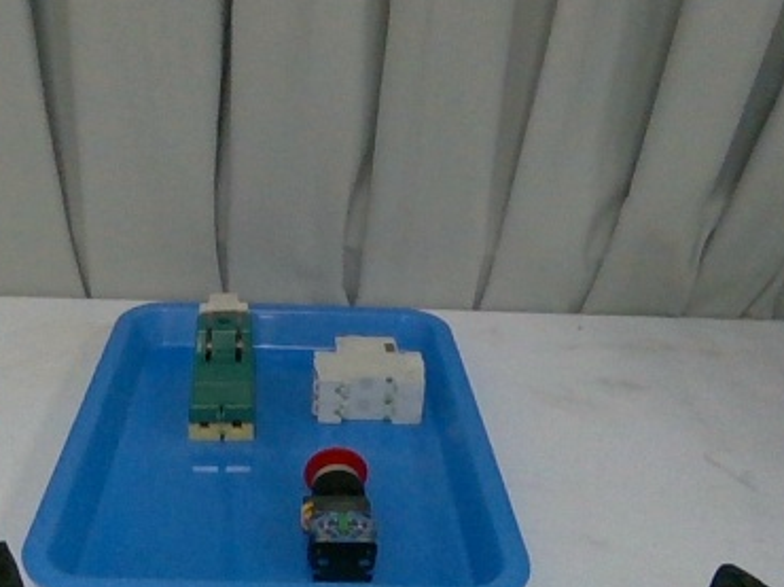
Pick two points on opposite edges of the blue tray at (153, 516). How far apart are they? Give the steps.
True span ≈ 25.8 cm
Edge pixels: (65, 451), (495, 463)
Span in the image = √((495 − 65)² + (463 − 451)²) = 430 px
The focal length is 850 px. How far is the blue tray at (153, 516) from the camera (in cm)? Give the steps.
Distance = focal length × true span ÷ span in the image = 850 × 25.8 ÷ 430 = 51.0 cm
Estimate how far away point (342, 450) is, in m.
0.507
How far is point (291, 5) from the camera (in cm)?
60.0
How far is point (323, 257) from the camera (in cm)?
72.0
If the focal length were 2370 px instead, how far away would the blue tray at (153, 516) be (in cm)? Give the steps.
Distance = focal length × true span ÷ span in the image = 2370 × 25.8 ÷ 430 = 142.2 cm
